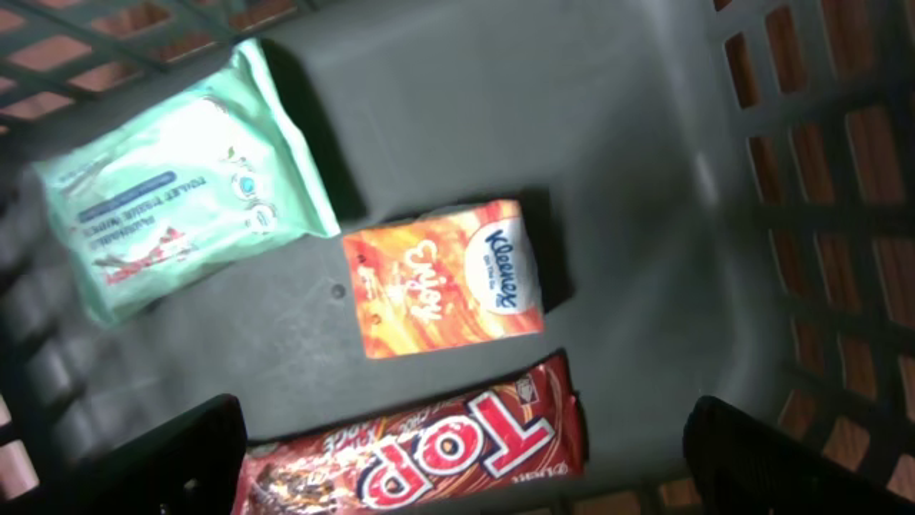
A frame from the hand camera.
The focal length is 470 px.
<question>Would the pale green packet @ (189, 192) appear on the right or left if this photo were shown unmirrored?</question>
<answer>left</answer>
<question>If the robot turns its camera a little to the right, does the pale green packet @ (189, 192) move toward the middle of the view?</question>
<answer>no</answer>
